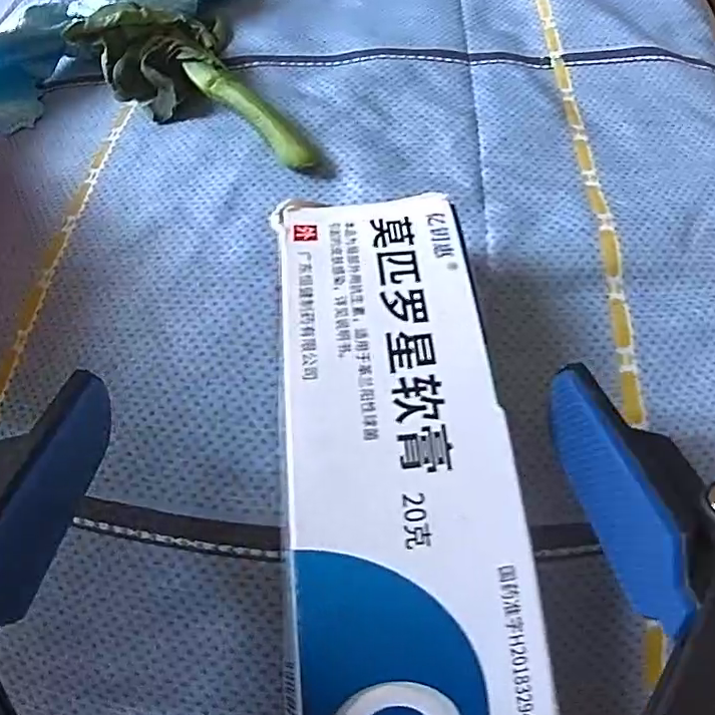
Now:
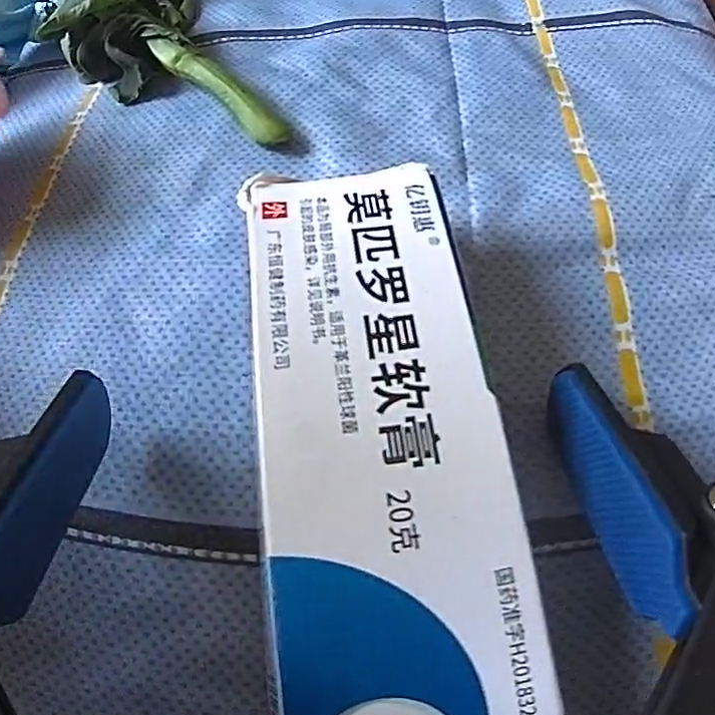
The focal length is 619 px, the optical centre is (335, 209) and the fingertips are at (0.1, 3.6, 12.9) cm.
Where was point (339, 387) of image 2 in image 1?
[361, 398]
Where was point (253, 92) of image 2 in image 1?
[283, 117]
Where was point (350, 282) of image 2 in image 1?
[374, 302]
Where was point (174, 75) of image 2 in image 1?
[208, 97]
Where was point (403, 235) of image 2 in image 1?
[424, 260]
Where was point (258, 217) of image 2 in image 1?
[290, 239]
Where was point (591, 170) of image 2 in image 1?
[601, 202]
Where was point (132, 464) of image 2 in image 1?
[162, 464]
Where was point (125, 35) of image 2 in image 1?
[161, 57]
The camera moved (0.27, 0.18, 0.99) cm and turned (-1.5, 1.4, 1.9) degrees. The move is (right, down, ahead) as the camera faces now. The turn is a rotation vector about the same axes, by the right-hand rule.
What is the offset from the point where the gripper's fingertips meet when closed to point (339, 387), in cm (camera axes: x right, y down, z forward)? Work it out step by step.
Match in image 1: (361, 398)
Lens distortion: too large to triangulate
Depth: about 9.9 cm
Right of the camera = (x - centre x) * depth / focal length = (339 - 335) * 9.9 / 619 = 0.1 cm
Down from the camera = (y - centre y) * depth / focal length = (387 - 209) * 9.9 / 619 = 2.8 cm
Offset = (right, down, depth) - fingertips = (0.1, 2.8, 9.9) - (0.1, 3.6, 12.9) = (0.0, -0.8, -3.0) cm
Between the fingers? maybe
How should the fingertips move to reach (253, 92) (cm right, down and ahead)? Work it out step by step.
Match in image 1: (283, 117)
Lens distortion: too large to triangulate
Depth: about 18.8 cm
Right of the camera = (x - centre x) * depth / focal length = (253 - 335) * 18.8 / 619 = -2.5 cm
Down from the camera = (y - centre y) * depth / focal length = (92 - 209) * 18.8 / 619 = -3.6 cm
Offset = (right, down, depth) - fingertips = (-2.5, -3.6, 18.8) - (0.1, 3.6, 12.9) = (-2.6, -7.2, 5.9) cm
Between the fingers? no
